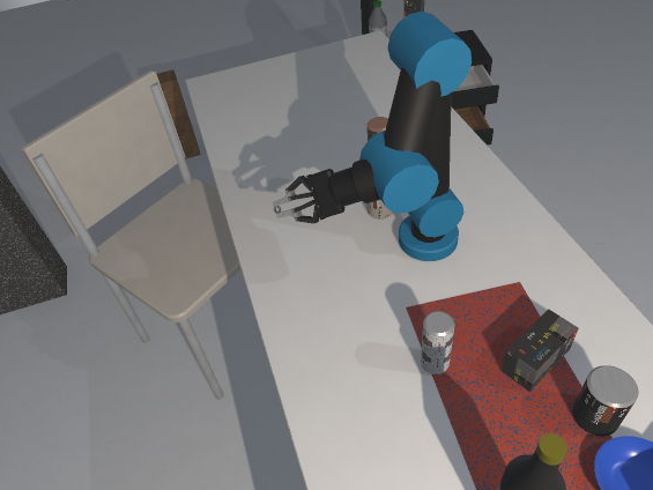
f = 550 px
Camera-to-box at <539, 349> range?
0.969 meters
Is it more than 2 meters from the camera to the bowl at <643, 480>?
no
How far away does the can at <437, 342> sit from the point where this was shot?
0.951 meters
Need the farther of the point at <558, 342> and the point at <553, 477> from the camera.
the point at <558, 342>
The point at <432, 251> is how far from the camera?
1.200 meters
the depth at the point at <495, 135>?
2.577 meters
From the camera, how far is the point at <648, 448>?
0.884 meters
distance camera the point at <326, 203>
1.007 meters
